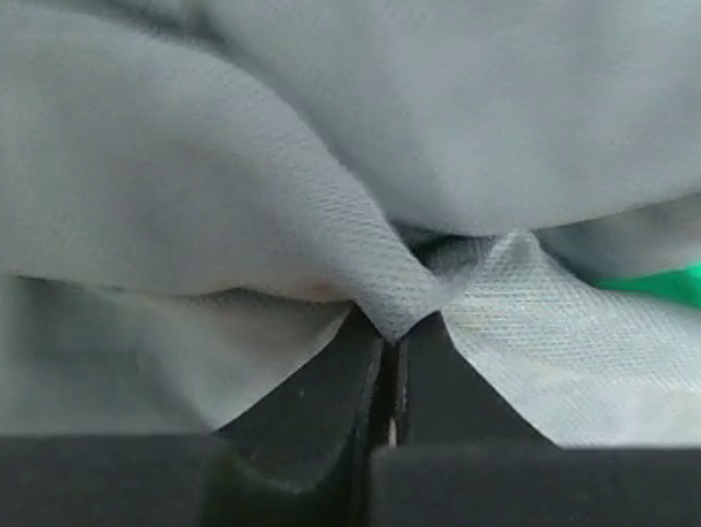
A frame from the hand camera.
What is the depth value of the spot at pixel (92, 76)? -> 12.1 cm
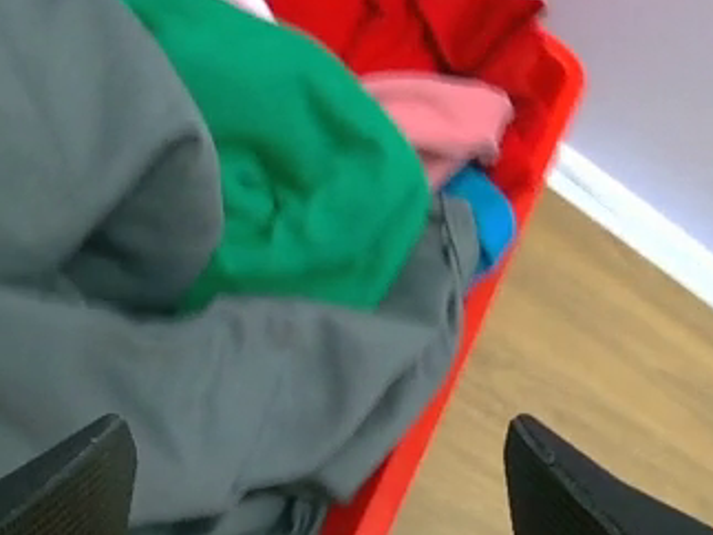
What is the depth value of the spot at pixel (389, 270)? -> 32.6 cm
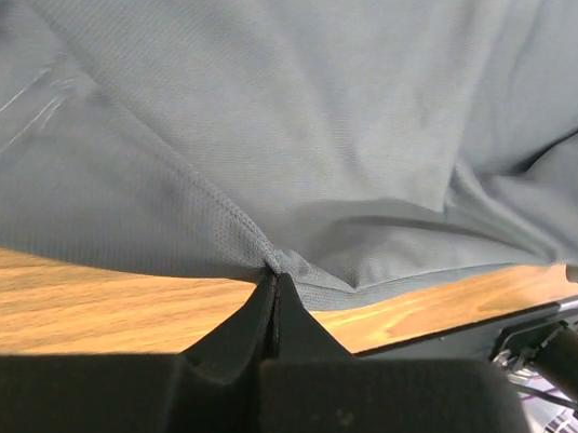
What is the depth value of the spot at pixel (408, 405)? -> 3.0 cm
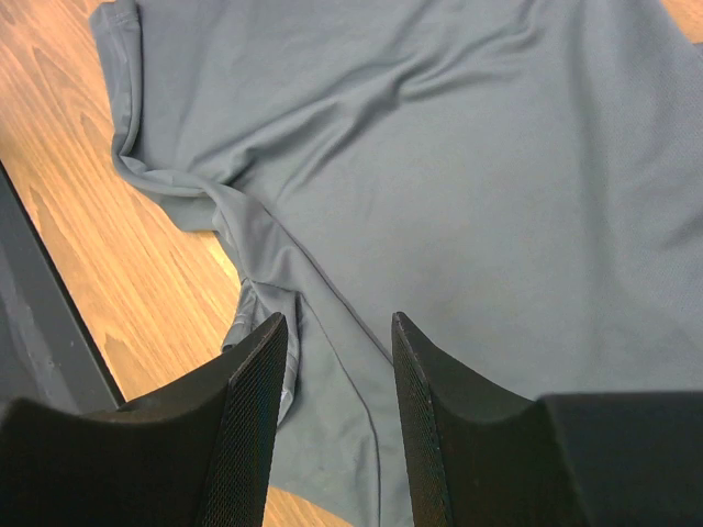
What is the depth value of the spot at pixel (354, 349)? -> 27.6 cm
